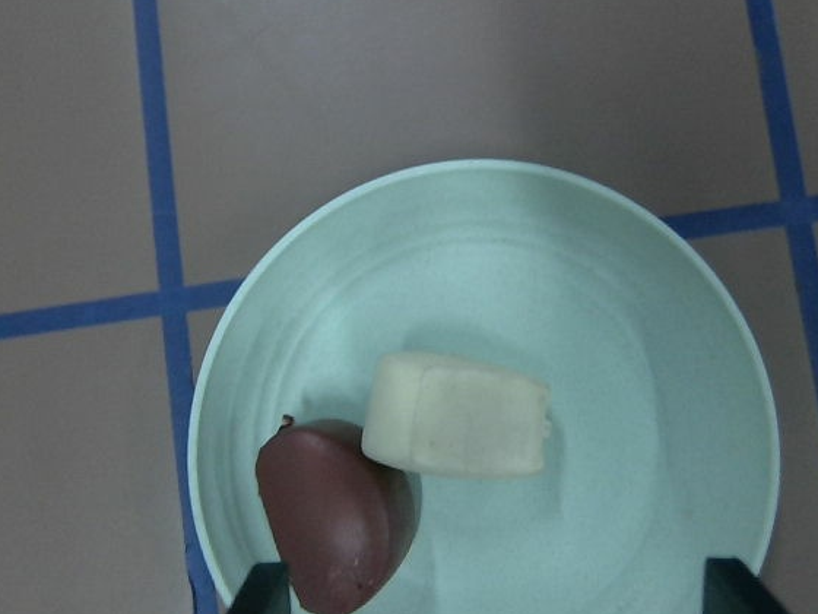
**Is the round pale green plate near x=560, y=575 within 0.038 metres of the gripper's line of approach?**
nope

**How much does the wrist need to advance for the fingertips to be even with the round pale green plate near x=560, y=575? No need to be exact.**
3 inches

